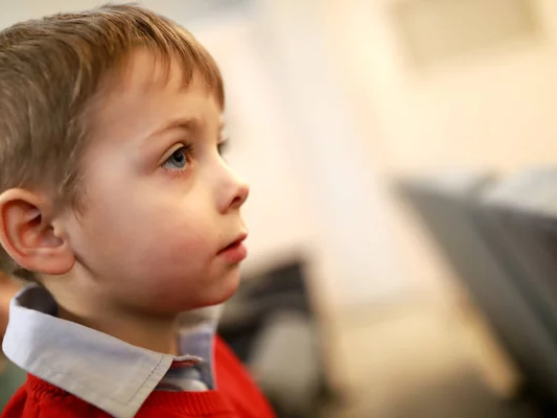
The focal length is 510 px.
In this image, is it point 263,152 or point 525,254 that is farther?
point 263,152

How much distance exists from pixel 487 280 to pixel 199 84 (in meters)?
1.10

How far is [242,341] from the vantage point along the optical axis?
1844 mm

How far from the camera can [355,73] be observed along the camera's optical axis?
324 cm

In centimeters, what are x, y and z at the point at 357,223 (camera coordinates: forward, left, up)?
(337, -52, -9)

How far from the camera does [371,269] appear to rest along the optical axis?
3373mm

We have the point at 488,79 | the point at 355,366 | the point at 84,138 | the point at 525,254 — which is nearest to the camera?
the point at 84,138

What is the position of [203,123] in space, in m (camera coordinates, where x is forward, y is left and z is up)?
(0.46, 0.07, 0.08)

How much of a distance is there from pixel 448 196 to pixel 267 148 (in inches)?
85.9

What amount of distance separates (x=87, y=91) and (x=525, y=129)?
189cm

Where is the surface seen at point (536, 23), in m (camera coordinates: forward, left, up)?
(2.77, -1.38, 0.99)

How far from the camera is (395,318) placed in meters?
3.05

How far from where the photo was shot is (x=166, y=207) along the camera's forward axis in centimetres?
43

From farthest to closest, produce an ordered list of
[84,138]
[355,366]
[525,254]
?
[355,366] → [525,254] → [84,138]

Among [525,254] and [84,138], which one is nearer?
[84,138]

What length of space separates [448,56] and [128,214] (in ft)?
10.00

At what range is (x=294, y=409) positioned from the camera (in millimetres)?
1344

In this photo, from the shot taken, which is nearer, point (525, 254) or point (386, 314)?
point (525, 254)

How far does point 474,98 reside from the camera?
304 cm

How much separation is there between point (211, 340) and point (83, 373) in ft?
0.58

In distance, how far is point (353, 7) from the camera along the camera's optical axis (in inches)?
125

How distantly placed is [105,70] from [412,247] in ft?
10.2

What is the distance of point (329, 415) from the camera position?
1.97 m
